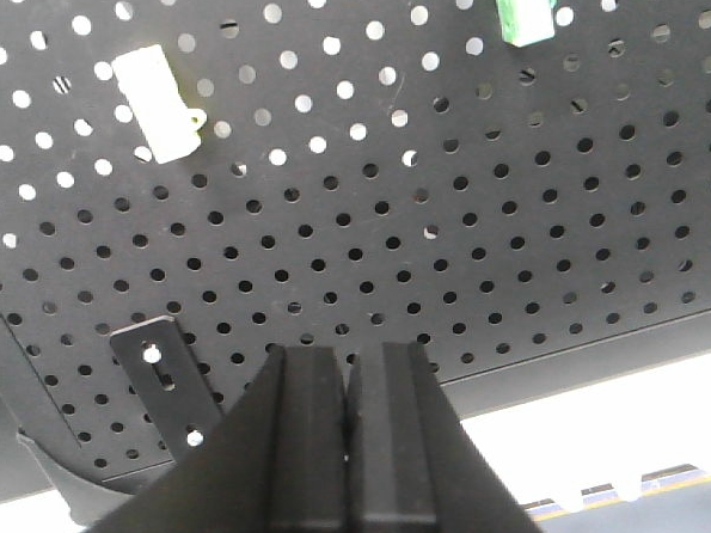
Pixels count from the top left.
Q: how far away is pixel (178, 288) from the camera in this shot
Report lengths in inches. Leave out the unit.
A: 9.4
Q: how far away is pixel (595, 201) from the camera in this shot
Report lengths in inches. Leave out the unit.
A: 9.0
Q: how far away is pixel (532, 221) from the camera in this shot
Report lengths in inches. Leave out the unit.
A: 9.1
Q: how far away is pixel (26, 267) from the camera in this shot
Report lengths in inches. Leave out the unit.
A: 9.1
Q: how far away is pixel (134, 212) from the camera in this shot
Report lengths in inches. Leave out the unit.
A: 8.8
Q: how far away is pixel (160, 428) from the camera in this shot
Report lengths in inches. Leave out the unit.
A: 10.4
